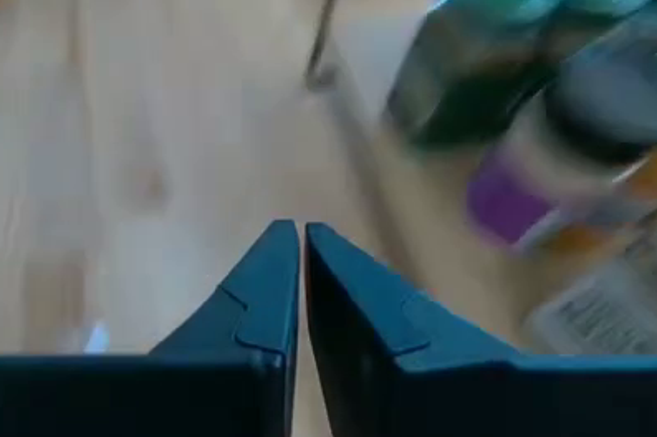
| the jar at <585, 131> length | 0.090 m |
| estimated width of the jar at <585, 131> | 0.047 m |
